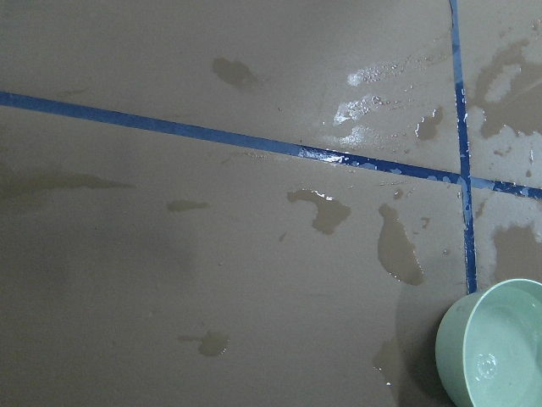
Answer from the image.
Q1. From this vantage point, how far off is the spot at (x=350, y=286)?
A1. Approximately 30.4 centimeters.

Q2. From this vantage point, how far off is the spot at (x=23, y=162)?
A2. Approximately 25.9 centimeters.

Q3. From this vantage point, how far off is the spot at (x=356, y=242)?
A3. Approximately 31.4 centimeters.

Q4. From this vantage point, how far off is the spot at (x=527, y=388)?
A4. Approximately 31.1 centimeters.

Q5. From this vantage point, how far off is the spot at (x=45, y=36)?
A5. Approximately 28.1 centimeters.

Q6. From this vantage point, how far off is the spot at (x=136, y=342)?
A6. Approximately 25.5 centimeters.

